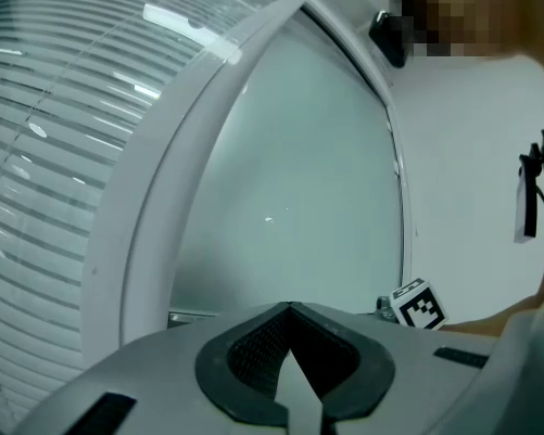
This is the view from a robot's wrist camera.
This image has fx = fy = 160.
1. Depth ordering question: the surface at [273, 295] in front of the surface at [192, 305] relative to the camera?
no
2. Need depth of the surface at [289, 295] from the camera. In cm, please.
37.5 cm
3. How far does the surface at [425, 312] sit from the surface at [192, 305] (cm)?
36.8 cm
4. The surface at [182, 257] is how far from the camera (cm)?
26.6 cm
5. For this image, determine the depth of the surface at [425, 312]. In cm, please.
14.1 cm
6. How far from the camera would you say the surface at [399, 299] is (cm)?
16.7 cm
